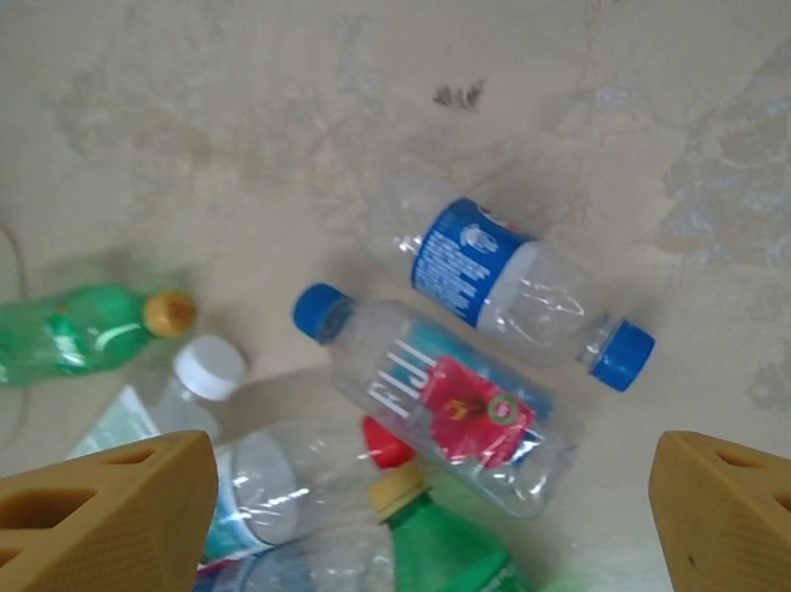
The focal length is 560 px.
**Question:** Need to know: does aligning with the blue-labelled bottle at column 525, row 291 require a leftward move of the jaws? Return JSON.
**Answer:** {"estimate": false}

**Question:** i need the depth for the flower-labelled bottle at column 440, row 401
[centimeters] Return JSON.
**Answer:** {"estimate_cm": 26}

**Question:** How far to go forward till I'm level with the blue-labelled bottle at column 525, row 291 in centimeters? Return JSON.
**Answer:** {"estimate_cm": 15}

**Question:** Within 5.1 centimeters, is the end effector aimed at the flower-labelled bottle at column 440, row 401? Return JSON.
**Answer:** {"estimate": false}

